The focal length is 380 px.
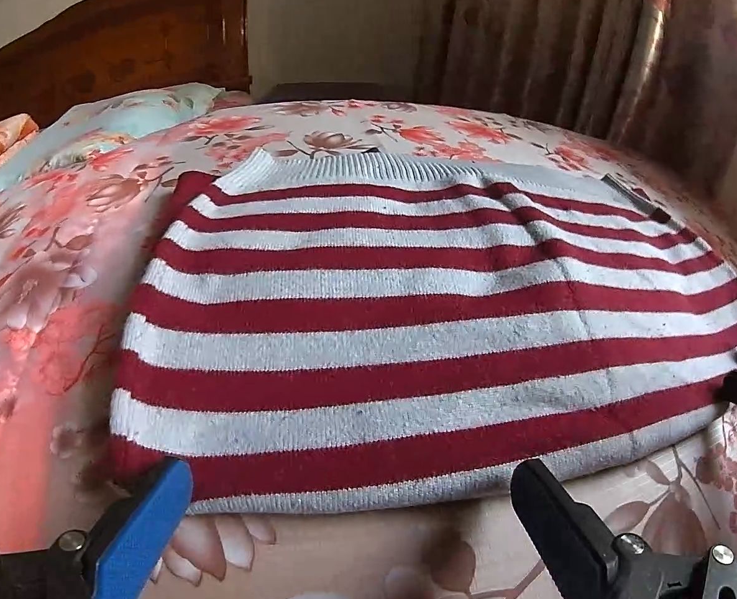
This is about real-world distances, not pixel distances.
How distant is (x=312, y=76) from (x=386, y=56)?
1.159ft

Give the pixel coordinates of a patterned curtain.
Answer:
(572, 27)

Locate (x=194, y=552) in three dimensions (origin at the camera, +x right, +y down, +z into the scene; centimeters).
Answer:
(-5.5, 7.9, 9.2)

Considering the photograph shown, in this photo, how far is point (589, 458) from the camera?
118mm

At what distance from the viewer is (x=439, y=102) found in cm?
136.5

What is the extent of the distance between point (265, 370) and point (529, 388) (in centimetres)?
10.1

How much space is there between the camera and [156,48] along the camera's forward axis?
1.168 m

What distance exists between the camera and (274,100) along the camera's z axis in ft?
4.541

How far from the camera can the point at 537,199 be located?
233mm

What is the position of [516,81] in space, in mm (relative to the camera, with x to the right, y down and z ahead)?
(406, -610, 873)

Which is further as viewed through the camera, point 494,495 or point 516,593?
point 494,495

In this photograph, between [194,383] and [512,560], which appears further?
[194,383]

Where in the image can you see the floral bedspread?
(13,301)

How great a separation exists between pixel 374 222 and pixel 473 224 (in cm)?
5.4

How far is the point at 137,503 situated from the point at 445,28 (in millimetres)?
1615

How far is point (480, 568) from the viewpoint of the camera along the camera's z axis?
0.095 m

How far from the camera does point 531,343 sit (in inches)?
5.84

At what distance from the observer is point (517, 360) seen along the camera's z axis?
0.143 metres
